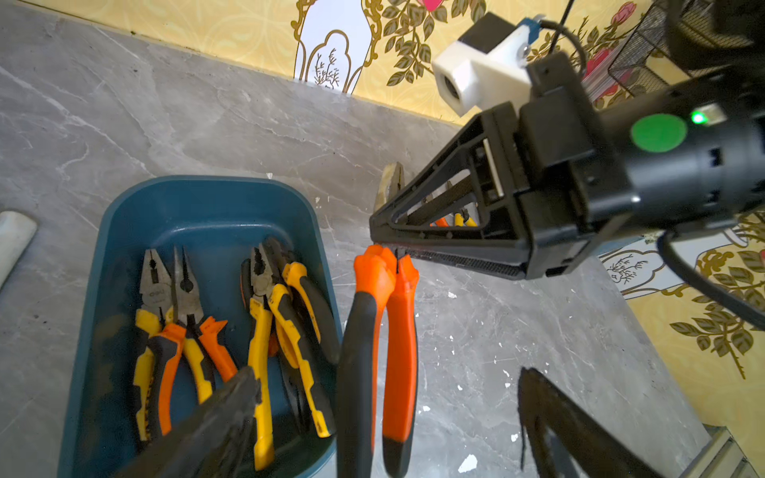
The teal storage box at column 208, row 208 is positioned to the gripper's left.
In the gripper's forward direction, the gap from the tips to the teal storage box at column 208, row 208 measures 193 mm.
